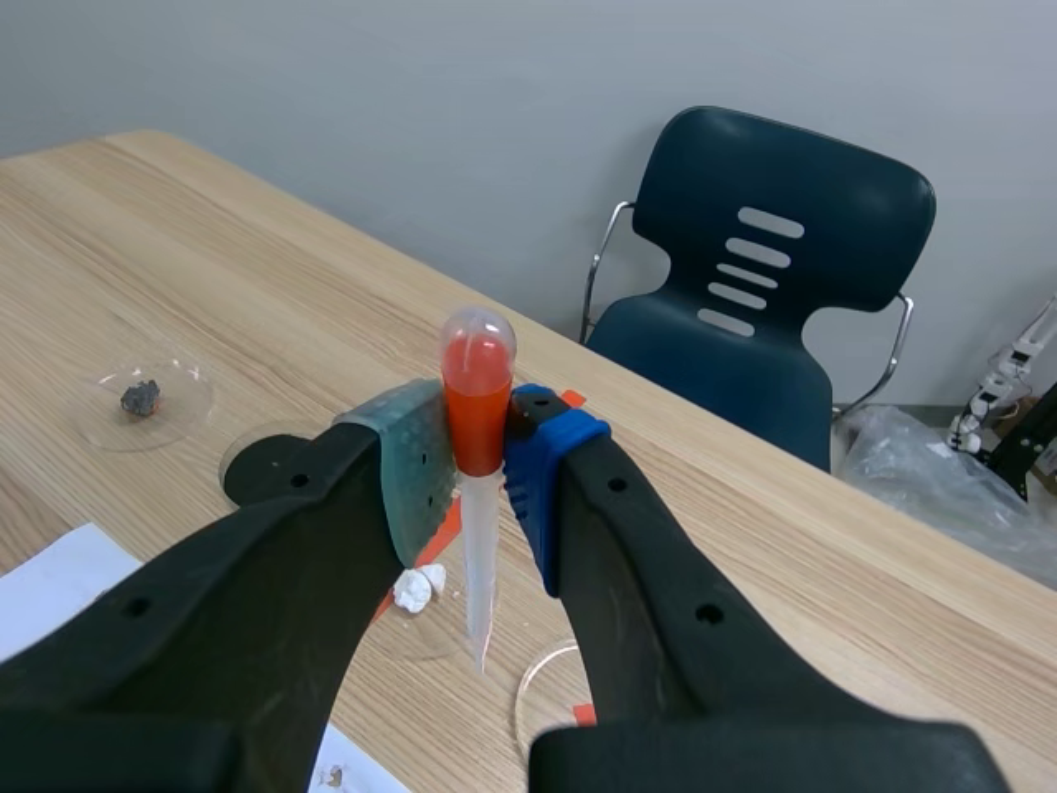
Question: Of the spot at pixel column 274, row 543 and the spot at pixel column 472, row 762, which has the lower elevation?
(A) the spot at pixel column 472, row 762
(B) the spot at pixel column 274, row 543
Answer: (A) the spot at pixel column 472, row 762

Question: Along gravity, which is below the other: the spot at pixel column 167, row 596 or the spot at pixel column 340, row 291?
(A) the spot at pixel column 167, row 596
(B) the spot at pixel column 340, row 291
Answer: (B) the spot at pixel column 340, row 291

